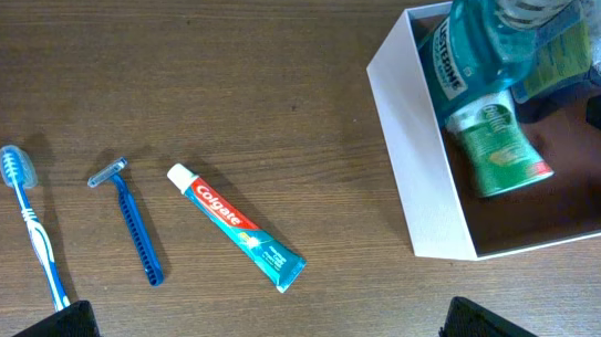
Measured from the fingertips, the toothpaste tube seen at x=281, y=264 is 22.1 centimetres away.
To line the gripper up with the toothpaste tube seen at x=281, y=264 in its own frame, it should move 0.7 centimetres right and 12.3 centimetres down.
